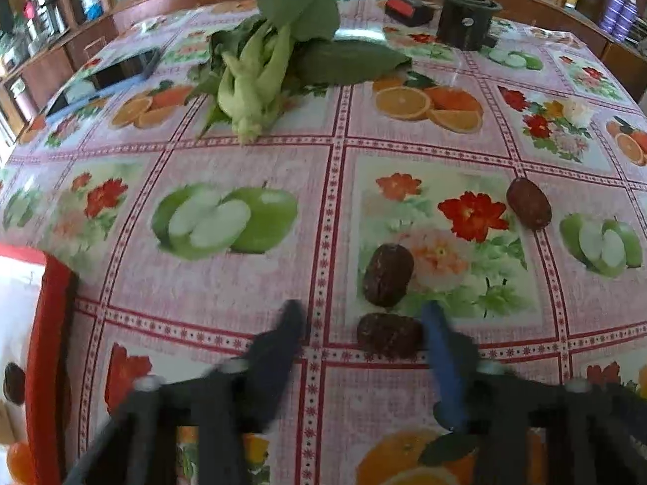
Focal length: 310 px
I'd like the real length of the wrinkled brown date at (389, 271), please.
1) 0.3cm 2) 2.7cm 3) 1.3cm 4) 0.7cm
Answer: 2
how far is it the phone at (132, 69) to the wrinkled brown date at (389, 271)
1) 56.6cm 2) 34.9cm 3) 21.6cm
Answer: 2
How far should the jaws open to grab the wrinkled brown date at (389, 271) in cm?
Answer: 1.8cm
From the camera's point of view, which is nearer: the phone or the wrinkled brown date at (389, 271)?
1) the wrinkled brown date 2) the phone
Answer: 1
